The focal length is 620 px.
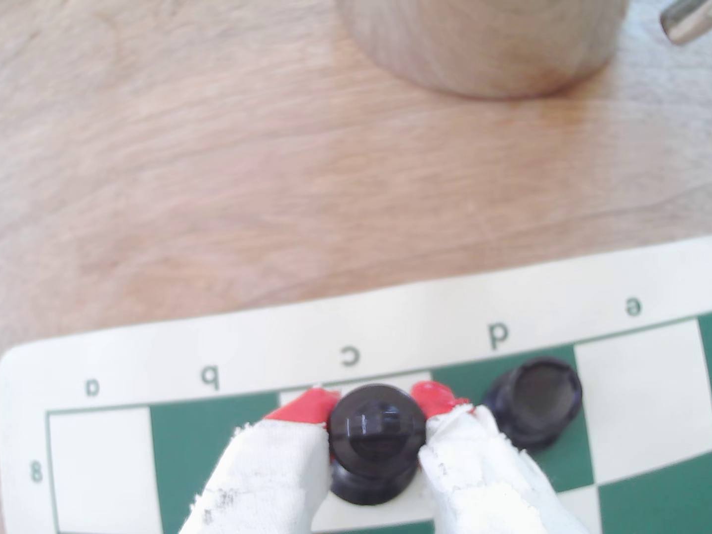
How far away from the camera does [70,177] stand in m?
0.188

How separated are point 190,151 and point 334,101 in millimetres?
48

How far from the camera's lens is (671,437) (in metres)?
0.132

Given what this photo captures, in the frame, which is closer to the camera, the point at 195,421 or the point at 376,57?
the point at 195,421

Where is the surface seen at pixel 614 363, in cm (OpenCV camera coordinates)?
(6.6, 2.4, 14.2)

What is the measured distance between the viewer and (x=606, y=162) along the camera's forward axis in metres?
0.161

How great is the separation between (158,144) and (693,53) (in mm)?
188

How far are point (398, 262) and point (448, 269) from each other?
0.013 metres

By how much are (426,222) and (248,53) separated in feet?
0.288

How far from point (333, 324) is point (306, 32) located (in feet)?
0.333

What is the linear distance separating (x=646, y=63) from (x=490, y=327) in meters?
0.108

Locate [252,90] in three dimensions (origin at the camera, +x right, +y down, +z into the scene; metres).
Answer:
(-0.033, -0.057, 0.187)

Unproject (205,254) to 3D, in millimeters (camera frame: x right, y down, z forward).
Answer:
(-42, -4, 169)

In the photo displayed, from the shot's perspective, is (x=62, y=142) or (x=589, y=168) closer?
(x=589, y=168)

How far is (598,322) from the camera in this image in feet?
0.479

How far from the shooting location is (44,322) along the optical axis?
17.1 centimetres

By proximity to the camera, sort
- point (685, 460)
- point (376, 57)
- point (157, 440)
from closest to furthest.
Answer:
point (685, 460), point (157, 440), point (376, 57)

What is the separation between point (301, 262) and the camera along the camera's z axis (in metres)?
0.164

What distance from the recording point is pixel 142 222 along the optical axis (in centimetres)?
17.7

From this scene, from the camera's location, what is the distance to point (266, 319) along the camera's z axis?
16.0cm

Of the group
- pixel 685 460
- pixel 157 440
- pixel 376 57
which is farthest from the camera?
pixel 376 57

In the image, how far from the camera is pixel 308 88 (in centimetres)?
18.4

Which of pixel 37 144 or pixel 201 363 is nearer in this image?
pixel 201 363
